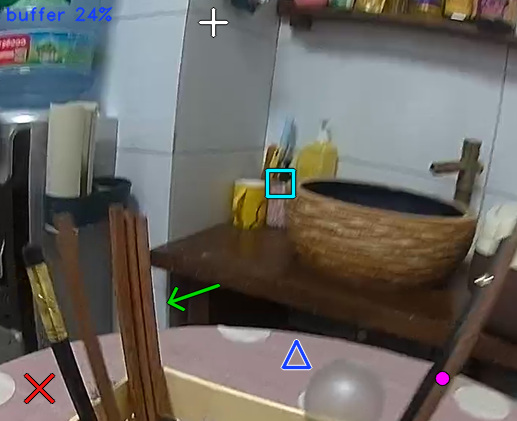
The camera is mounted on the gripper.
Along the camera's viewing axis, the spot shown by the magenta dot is 6.9 inches out.
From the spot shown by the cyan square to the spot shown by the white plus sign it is 16.6 inches.
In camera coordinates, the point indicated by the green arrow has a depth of 39.9 inches.
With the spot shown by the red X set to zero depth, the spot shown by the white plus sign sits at 21.1 inches.
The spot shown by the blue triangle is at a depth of 21.7 inches.
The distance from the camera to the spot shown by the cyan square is 45.1 inches.
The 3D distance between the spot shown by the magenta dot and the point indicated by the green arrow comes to 35.1 inches.
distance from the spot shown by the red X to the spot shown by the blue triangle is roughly 12.1 inches
